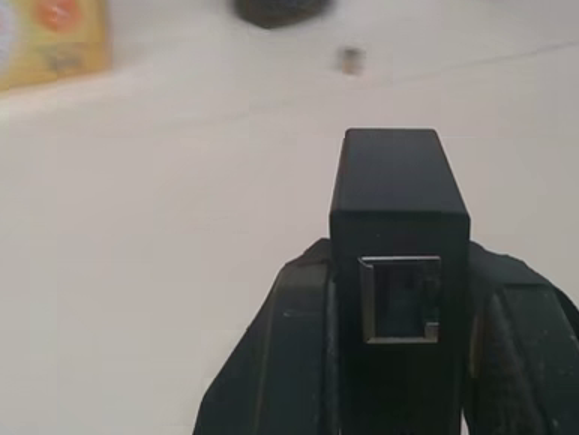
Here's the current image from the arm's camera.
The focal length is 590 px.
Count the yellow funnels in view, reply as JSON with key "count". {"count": 0}
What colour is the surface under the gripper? It's an off-white, slightly cream colour.
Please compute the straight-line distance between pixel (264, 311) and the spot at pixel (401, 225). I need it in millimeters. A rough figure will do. 21 millimeters
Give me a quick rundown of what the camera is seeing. A dark gripper fills the lower right of the view, over a pale, mostly empty surface. A yellow-orange item with red markings is partly visible at the top left, and a dark object is cut off by the top edge. There's also a small brownish-grey bit near the top, and the background is blurry.
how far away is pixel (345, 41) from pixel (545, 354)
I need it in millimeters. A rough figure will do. 311 millimeters
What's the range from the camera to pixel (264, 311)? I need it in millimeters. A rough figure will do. 75 millimeters
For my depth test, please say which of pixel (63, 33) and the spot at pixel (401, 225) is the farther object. pixel (63, 33)
